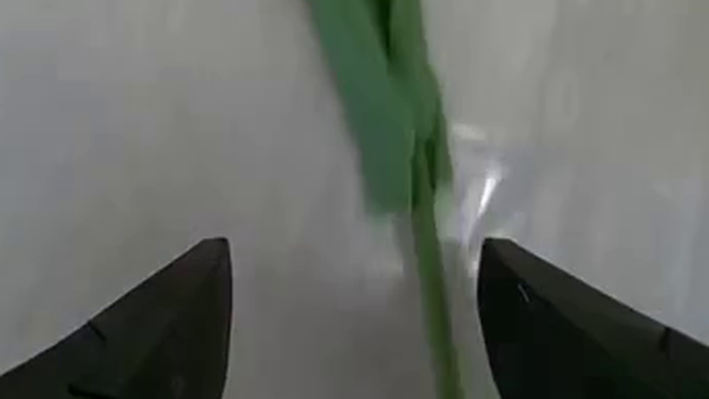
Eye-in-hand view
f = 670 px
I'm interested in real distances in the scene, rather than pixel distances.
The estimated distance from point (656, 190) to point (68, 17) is 0.106 meters.
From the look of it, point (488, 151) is 0.118 meters from the camera.
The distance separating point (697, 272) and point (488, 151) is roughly 0.041 meters.
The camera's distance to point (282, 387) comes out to 0.107 meters.
